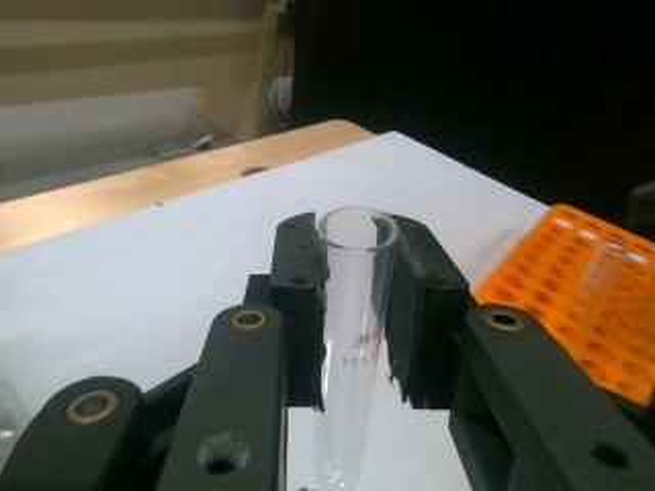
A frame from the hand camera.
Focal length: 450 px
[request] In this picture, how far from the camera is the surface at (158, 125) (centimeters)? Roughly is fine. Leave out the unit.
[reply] 208
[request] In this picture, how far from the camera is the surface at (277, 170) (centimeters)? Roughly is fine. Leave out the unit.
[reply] 52
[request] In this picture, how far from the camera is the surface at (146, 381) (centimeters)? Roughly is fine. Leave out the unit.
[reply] 27
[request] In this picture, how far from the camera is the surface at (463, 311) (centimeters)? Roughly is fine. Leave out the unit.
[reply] 8
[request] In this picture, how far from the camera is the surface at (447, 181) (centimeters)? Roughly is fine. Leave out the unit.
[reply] 57
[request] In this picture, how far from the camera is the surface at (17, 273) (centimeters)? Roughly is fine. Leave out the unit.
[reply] 32
